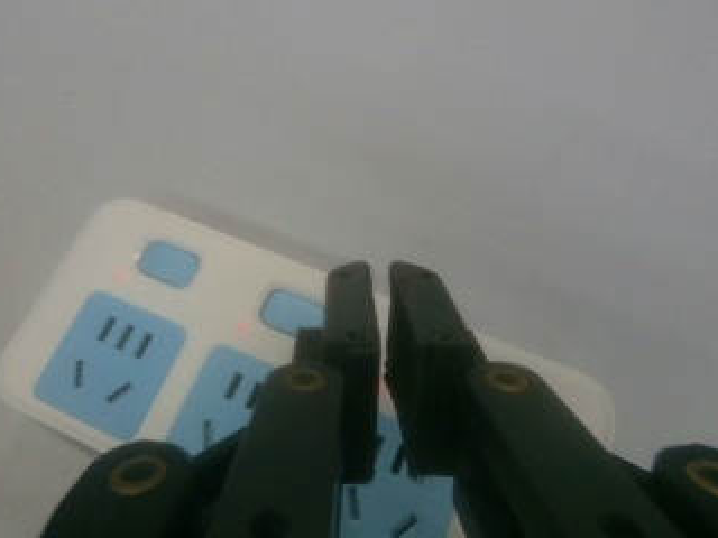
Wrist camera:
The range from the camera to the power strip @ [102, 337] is 13.7 cm.
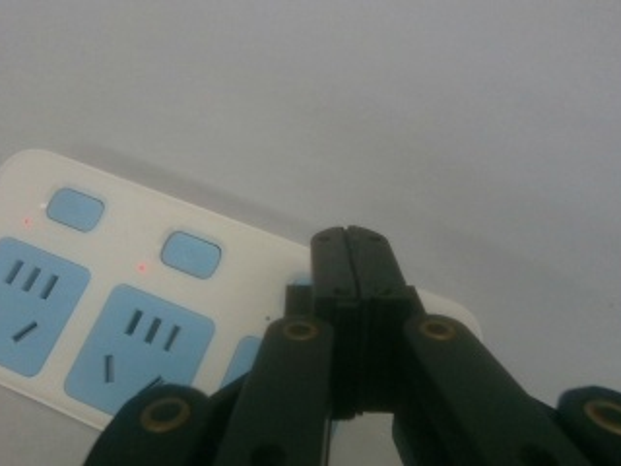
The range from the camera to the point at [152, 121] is 17.7 cm.
